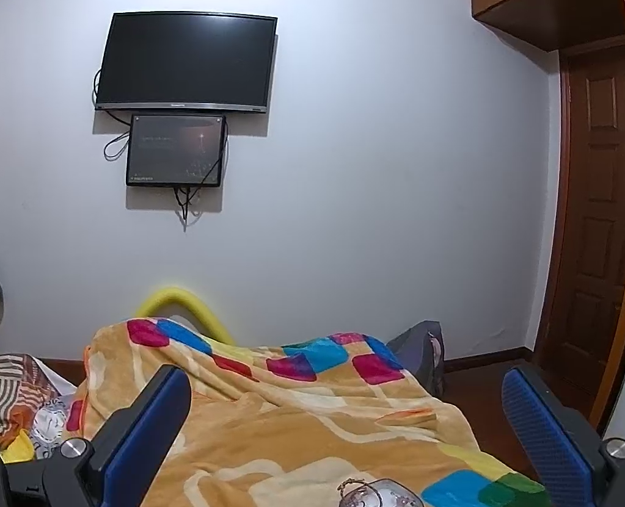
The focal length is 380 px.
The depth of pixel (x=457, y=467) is forty-six centimetres.
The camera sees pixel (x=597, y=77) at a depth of one hundred forty-nine centimetres.
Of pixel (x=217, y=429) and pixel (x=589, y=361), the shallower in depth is pixel (x=217, y=429).
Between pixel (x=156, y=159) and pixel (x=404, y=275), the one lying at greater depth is pixel (x=404, y=275).
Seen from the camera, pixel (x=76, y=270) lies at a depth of one hundred forty centimetres.
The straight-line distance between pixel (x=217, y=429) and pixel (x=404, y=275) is one hundred forty-two centimetres.
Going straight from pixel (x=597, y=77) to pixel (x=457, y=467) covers two hundred eighteen centimetres.
